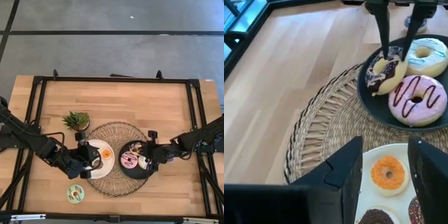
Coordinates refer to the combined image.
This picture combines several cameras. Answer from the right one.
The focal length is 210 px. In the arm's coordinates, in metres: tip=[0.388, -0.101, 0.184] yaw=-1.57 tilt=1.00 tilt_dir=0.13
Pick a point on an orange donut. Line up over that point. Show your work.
Orange donut: pixel (388, 173)
Where the gripper would land: (401, 211)
Gap right in the picture ≈ -0.011 m
Gap up in the picture ≈ 0.042 m
Picture right, in the arm's axes = (cos(yaw), sin(yaw)) = (cos(-1.57), sin(-1.57)) = (0.001, -1.000)
Picture up, in the arm's axes = (-sin(yaw), cos(yaw)) = (1.000, 0.001)
Move = gap right × picture right + gap up × picture up = -0.011 × (0.001, -1.000) + 0.042 × (1.000, 0.001) = (0.042, 0.011) m
Target = tip + move = (0.388, -0.101) + (0.042, 0.011) = (0.430, -0.090) m
Distance to move = √(0.042² + 0.011²) = 0.043 m
Lined up before moving (within 0.02 m)? 0.043 ≥ 0.02, so no
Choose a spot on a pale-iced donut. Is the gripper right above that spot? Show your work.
Pale-iced donut: pixel (428, 55)
Where the gripper would land: (401, 211)
Gap right in the picture ≈ 0.072 m
Gap up in the picture ≈ 0.230 m
Picture right, in the arm's axes = (cos(yaw), sin(yaw)) = (cos(-1.57), sin(-1.57)) = (0.001, -1.000)
Picture up, in the arm's axes = (-sin(yaw), cos(yaw)) = (1.000, 0.001)
Move = gap right × picture right + gap up × picture up = 0.072 × (0.001, -1.000) + 0.230 × (1.000, 0.001) = (0.230, -0.072) m
Target = tip + move = (0.388, -0.101) + (0.230, -0.072) = (0.618, -0.173) m
Distance to move = √(0.230² + (-0.072)²) = 0.241 m
Lined up (within 0.02 m)? 0.241 ≥ 0.02, so no
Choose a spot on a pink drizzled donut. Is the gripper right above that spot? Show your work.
Pink drizzled donut: pixel (417, 98)
Where the gripper would land: (401, 211)
Gap right in the picture ≈ 0.042 m
Gap up in the picture ≈ 0.147 m
Picture right, in the arm's axes = (cos(yaw), sin(yaw)) = (cos(-1.57), sin(-1.57)) = (0.001, -1.000)
Picture up, in the arm's axes = (-sin(yaw), cos(yaw)) = (1.000, 0.001)
Move = gap right × picture right + gap up × picture up = 0.042 × (0.001, -1.000) + 0.147 × (1.000, 0.001) = (0.147, -0.042) m
Target = tip + move = (0.388, -0.101) + (0.147, -0.042) = (0.535, -0.143) m
Distance to move = √(0.147² + (-0.042)²) = 0.153 m
Lined up (within 0.02 m)? 0.153 ≥ 0.02, so no
